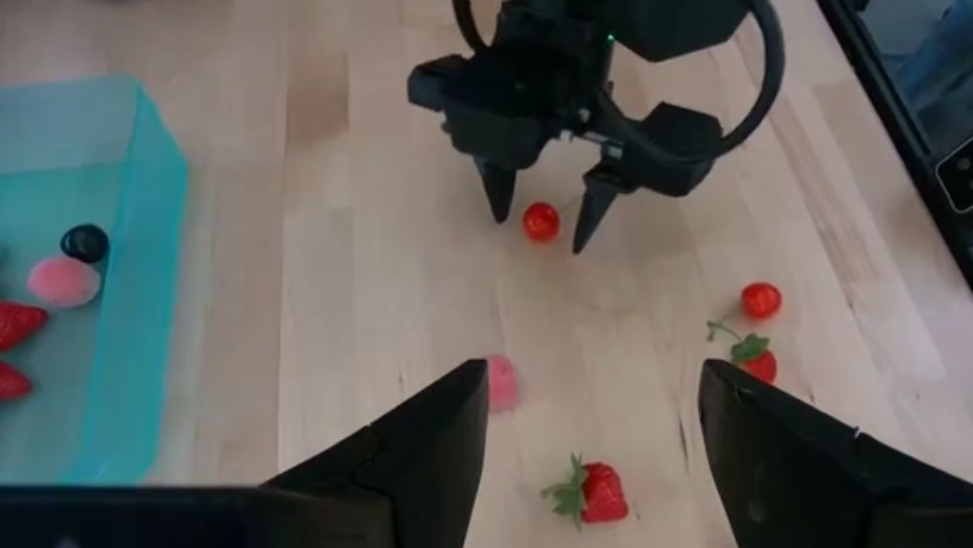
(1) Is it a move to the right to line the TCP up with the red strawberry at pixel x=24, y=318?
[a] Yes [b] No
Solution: b
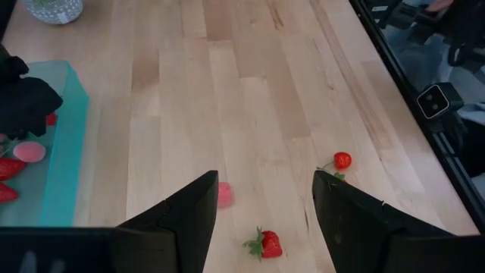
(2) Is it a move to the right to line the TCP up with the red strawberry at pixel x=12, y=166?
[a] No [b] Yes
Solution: a
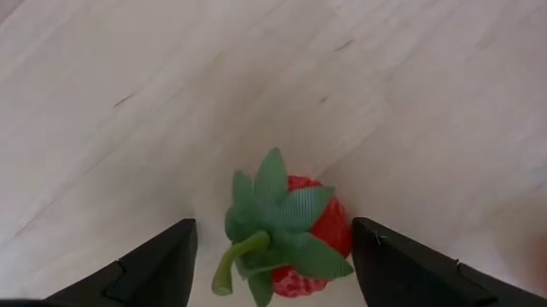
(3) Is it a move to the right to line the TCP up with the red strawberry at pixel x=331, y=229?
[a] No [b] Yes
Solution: b
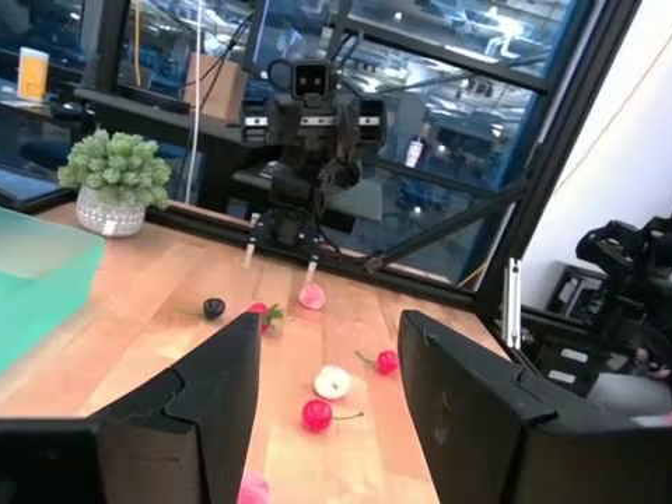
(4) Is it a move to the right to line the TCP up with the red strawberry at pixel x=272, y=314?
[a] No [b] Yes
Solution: a
